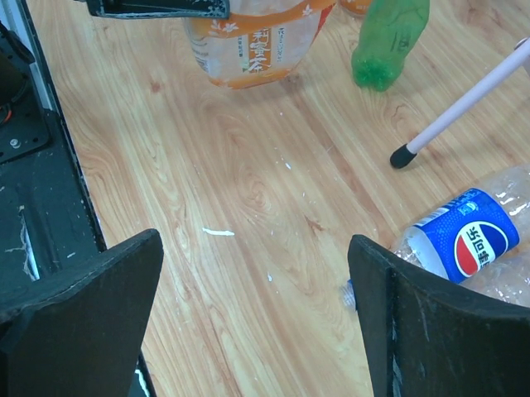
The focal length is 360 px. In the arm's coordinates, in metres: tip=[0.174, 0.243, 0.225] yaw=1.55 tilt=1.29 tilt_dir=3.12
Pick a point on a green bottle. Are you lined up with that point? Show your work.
Green bottle: at (394, 24)
Where the gripper would land if lowered vertically: (262, 302)
Offset right in the picture: about 0.129 m
Offset up in the picture: about 0.248 m
Picture right, in the arm's axes = (cos(yaw), sin(yaw)) = (cos(1.55), sin(1.55)) = (0.021, 1.000)
Picture up, in the arm's axes = (-sin(yaw), cos(yaw)) = (-1.000, 0.021)
Move = offset right * picture right + offset up * picture up = 0.129 * (0.021, 1.000) + 0.248 * (-1.000, 0.021) = (-0.245, 0.134) m
Target = tip + move = (0.174, 0.243) + (-0.245, 0.134) = (-0.071, 0.377) m
Distance to move = sqrt((-0.245)^2 + 0.134^2) = 0.279 m
Lined up (within 0.02 m)? 0.279 >= 0.02, so no
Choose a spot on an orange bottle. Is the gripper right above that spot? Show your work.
Orange bottle: at (250, 47)
Where the gripper would land if lowered vertically: (262, 302)
Offset right in the picture: about -0.009 m
Offset up in the picture: about 0.184 m
Picture right, in the arm's axes = (cos(yaw), sin(yaw)) = (cos(1.55), sin(1.55)) = (0.021, 1.000)
Picture up, in the arm's axes = (-sin(yaw), cos(yaw)) = (-1.000, 0.021)
Move = offset right * picture right + offset up * picture up = -0.009 * (0.021, 1.000) + 0.184 * (-1.000, 0.021) = (-0.184, -0.005) m
Target = tip + move = (0.174, 0.243) + (-0.184, -0.005) = (-0.010, 0.238) m
Distance to move = sqrt((-0.184)^2 + (-0.005)^2) = 0.184 m
Lined up (within 0.02 m)? 0.184 >= 0.02, so no
